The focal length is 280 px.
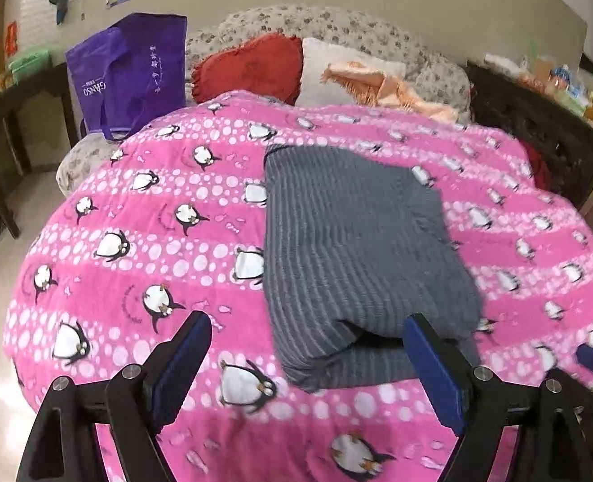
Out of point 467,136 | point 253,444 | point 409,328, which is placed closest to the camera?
point 409,328

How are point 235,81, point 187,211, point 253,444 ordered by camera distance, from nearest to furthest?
point 253,444, point 187,211, point 235,81

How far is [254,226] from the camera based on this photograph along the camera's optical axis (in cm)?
35.9

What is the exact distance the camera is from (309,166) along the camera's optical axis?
368 mm

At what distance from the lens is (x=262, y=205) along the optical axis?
0.391 meters

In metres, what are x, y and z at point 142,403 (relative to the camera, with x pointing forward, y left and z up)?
(0.063, 0.047, -0.048)

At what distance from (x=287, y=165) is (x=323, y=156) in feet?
0.170

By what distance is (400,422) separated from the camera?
189 millimetres

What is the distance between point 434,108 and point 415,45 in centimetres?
39.8

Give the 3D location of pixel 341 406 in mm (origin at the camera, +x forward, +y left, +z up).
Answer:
(204, -37, -141)

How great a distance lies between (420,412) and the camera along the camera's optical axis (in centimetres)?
19.5

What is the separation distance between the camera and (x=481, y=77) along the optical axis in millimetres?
998

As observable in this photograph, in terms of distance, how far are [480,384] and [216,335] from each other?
23.3cm

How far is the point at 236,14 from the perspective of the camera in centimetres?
84.4

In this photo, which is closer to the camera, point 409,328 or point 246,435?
point 409,328

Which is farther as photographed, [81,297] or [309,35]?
[309,35]

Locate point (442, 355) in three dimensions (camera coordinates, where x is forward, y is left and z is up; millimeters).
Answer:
(80, -50, -40)

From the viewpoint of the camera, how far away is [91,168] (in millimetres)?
545

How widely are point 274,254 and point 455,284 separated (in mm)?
164

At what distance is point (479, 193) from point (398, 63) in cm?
74.0

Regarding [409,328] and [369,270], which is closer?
[409,328]

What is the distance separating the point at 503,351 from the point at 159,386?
345 mm

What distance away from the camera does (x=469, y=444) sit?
44mm
